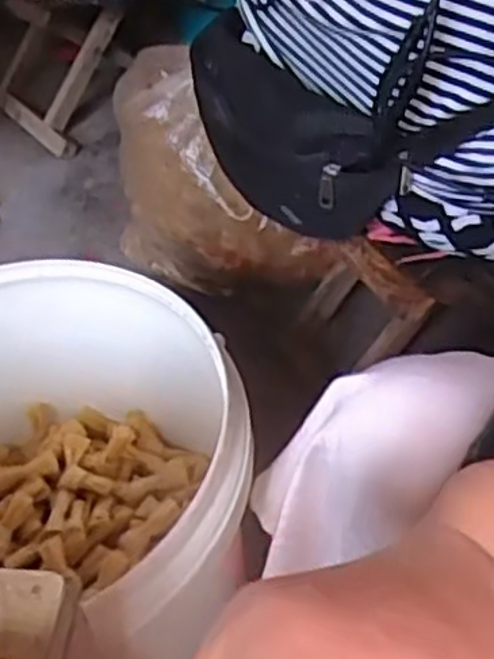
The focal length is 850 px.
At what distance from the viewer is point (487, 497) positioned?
27.7 cm

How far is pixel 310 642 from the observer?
0.224 meters

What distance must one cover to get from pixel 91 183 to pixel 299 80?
674 mm

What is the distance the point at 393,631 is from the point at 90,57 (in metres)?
1.193

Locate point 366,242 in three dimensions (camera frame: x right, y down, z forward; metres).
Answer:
(0.102, -0.074, 0.725)

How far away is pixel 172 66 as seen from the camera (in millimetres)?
956

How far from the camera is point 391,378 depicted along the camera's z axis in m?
0.410

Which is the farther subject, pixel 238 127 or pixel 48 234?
pixel 48 234

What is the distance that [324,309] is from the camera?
3.320ft

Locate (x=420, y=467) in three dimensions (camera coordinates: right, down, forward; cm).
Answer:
(7.7, 6.1, 38.3)

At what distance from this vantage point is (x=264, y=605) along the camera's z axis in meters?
0.247

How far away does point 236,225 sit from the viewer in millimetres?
935

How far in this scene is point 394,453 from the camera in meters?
0.392

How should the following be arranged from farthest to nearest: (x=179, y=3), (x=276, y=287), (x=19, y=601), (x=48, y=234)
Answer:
(x=179, y=3), (x=48, y=234), (x=276, y=287), (x=19, y=601)

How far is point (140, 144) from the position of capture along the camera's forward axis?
0.960 meters

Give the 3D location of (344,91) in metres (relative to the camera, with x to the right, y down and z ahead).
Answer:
(0.076, -0.185, 0.647)

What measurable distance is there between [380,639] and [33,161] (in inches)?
45.75

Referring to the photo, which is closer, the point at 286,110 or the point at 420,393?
the point at 420,393

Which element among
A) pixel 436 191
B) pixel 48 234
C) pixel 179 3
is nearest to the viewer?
pixel 436 191

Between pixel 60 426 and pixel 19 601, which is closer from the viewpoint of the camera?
pixel 19 601

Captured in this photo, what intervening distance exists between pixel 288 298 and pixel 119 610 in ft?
1.897

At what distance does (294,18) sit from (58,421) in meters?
0.399

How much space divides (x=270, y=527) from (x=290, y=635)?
41.2cm
